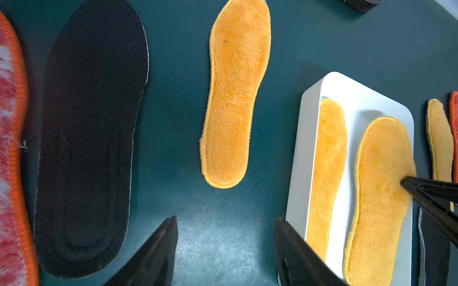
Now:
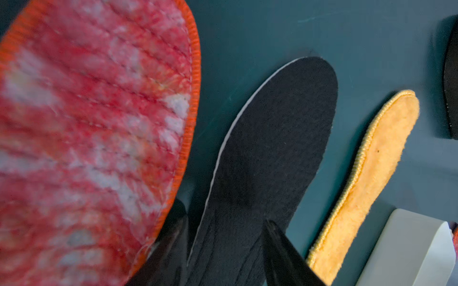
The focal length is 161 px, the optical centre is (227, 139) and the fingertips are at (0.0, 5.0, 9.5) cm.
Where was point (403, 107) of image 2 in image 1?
[242, 1]
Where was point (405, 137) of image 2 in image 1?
[264, 24]
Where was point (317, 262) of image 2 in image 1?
[208, 147]
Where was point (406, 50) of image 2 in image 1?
out of view
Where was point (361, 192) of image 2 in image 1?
[230, 79]
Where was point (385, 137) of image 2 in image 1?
[233, 30]
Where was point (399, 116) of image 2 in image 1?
[242, 10]
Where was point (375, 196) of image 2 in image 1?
[256, 81]
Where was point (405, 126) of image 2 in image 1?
[256, 15]
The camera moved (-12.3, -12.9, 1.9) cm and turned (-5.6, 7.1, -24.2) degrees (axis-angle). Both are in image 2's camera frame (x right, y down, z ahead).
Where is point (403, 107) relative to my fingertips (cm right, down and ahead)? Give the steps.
Match in image 1: (242, 1)
Lens distortion: small
Corrected for the turn = (242, 1) rotated by (5.6, -7.1, 24.2) degrees = (285, -8)
Disparity in x = 285 - 403 = -118 px
Pixels from centre = 285 - 227 = 58 px
Depth = (focal length × move right - pixels from centre × move ahead) / disparity = (161 × (-12.3) - 58 × 1.9) / (-118) = (-1980.3 - 110.2) / (-118) = -2090.5 / (-118) = 17.7 cm
Right of the camera ≈ 19.6 cm
Down from the camera ≈ -3.3 cm
Offset = (right, down, depth) - fingertips = (19.6, -3.3, 17.7) - (0.0, 5.0, 9.5) = (19.6, -8.3, 8.2) cm
Between the fingers? no
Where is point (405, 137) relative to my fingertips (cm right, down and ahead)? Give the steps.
Match in image 1: (264, 24)
Lens distortion: small
Corrected for the turn = (264, 24) rotated by (5.6, -7.1, 24.2) degrees = (294, 27)
Disparity in x = 294 - 405 = -111 px
Pixels from centre = 294 - 227 = 67 px
Depth = (focal length × move right - pixels from centre × move ahead) / disparity = (161 × (-12.3) - 67 × 1.9) / (-111) = (-1980.3 - 127.3) / (-111) = -2107.6 / (-111) = 19.0 cm
Right of the camera ≈ 21.2 cm
Down from the camera ≈ -0.1 cm
Offset = (right, down, depth) - fingertips = (21.2, -0.1, 19.0) - (0.0, 5.0, 9.5) = (21.2, -5.1, 9.5) cm
Between the fingers? no
